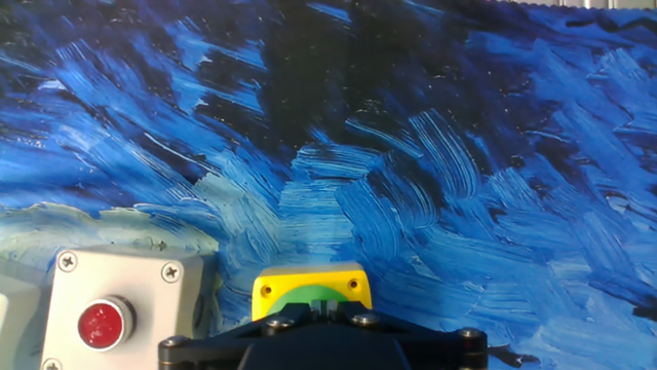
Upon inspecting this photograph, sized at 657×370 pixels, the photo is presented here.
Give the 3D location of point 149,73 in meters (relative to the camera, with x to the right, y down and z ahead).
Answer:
(-0.139, -0.082, 0.356)

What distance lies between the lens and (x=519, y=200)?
0.350m

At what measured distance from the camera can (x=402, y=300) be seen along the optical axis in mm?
344

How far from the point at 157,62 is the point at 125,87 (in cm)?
3.1

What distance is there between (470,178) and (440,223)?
0.135ft

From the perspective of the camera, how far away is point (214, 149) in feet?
1.154

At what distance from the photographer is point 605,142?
0.355 m

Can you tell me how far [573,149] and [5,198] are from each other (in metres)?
0.428

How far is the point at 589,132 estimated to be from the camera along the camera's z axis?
35.6 cm

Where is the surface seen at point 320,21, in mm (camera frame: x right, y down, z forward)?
(-8, -124, 361)

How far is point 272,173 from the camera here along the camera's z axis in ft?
1.150

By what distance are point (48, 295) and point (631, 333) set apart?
0.417 meters

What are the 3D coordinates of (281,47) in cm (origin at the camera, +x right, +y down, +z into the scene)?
(-3.8, -10.3, 35.9)

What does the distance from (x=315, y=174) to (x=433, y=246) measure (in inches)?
4.08

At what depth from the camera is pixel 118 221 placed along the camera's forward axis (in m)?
0.346

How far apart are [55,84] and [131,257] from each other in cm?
17.5

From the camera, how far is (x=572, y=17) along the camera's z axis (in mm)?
363

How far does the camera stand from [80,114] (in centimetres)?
35.3
